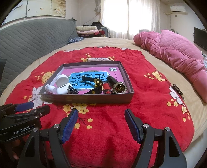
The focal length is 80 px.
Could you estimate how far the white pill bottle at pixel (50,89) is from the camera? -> The estimated depth of the white pill bottle at pixel (50,89) from the camera is 23.4 cm.
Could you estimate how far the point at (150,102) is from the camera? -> The estimated depth of the point at (150,102) from the camera is 21.2 cm.
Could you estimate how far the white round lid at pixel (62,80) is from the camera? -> The estimated depth of the white round lid at pixel (62,80) from the camera is 24.9 cm.
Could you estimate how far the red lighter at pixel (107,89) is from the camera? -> The estimated depth of the red lighter at pixel (107,89) from the camera is 24.7 cm.
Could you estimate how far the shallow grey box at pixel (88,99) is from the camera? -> The estimated depth of the shallow grey box at pixel (88,99) from the camera is 21.5 cm.
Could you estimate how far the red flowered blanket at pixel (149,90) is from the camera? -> The estimated depth of the red flowered blanket at pixel (149,90) from the camera is 26.6 cm.
